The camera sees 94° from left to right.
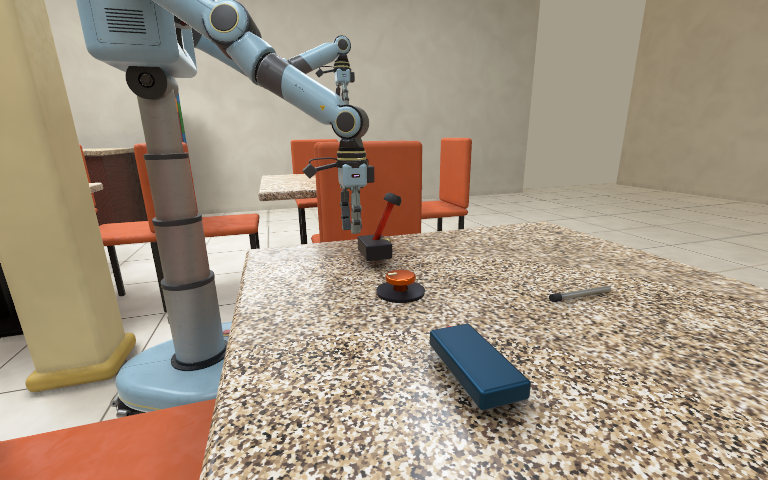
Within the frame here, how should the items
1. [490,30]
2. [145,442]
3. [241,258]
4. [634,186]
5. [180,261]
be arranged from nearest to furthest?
1. [145,442]
2. [180,261]
3. [241,258]
4. [490,30]
5. [634,186]

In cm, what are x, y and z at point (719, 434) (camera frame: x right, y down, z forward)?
(32.2, 18.7, 34.6)

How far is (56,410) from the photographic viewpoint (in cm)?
142.0

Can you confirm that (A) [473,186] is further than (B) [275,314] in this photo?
Yes

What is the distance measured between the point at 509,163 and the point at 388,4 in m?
3.152

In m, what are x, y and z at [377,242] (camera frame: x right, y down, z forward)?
(-0.014, 0.006, 0.797)

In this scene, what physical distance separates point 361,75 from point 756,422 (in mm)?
5520

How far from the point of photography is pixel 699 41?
5.737 meters

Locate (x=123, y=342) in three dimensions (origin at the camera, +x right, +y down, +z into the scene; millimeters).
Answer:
(-1263, 497, 1747)

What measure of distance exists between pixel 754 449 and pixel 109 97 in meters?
5.849

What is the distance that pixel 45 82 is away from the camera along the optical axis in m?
1.349

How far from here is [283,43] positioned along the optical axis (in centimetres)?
481.0

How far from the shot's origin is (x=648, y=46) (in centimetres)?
650.0

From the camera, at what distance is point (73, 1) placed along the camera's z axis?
409.4 centimetres

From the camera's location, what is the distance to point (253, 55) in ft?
2.388

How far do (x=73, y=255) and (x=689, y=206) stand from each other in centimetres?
667.2

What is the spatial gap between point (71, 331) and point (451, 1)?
19.347ft

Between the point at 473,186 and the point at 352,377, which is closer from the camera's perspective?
the point at 352,377

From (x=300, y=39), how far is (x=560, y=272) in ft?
16.963

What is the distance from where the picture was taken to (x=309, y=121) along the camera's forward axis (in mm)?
5160

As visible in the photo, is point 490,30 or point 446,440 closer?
point 446,440

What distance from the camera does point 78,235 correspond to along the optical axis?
146.9cm

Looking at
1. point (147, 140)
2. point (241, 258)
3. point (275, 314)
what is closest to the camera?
point (275, 314)
